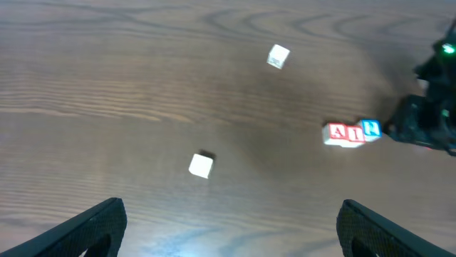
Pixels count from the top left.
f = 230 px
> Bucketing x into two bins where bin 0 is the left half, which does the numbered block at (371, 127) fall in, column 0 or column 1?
Column 1.
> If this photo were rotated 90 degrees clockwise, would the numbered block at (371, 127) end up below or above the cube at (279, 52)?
Below.
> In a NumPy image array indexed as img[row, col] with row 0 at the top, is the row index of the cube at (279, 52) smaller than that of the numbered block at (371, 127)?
Yes.
